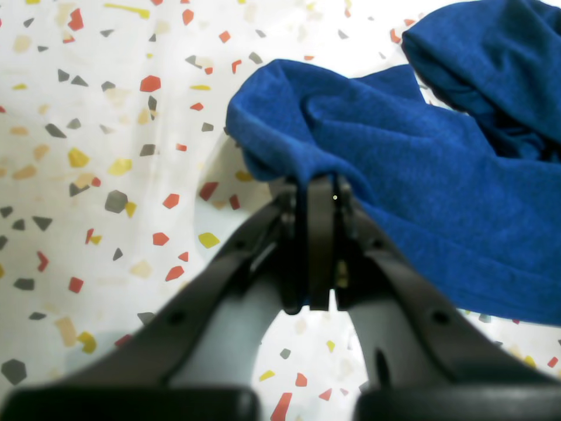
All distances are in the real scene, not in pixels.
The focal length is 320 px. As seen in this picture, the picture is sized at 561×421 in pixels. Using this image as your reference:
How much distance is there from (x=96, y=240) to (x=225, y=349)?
170mm

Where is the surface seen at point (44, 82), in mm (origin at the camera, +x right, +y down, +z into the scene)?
(-149, -81, 216)

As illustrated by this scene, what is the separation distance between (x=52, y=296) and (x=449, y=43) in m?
0.313

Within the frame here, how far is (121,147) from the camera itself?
21.4 cm

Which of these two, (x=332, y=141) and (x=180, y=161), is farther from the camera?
(x=180, y=161)

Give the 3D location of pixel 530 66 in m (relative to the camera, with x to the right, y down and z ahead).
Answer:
(0.181, -0.104, 0.212)

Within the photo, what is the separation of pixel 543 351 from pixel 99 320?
0.312 meters

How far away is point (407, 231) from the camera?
0.186 m

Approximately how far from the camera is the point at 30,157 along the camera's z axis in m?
0.209

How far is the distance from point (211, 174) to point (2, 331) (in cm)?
14.9

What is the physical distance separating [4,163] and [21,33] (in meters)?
0.086

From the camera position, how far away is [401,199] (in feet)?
0.620

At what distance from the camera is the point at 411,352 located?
5.8 cm

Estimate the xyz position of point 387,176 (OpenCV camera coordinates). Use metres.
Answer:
(0.065, -0.021, 0.187)

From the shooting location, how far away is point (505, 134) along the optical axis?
220 millimetres

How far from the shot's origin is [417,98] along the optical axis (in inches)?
8.52

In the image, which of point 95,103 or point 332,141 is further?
point 95,103

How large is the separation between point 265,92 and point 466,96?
0.158m

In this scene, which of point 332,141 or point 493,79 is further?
point 493,79

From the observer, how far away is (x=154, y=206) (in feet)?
0.694

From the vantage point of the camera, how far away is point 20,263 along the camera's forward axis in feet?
0.659
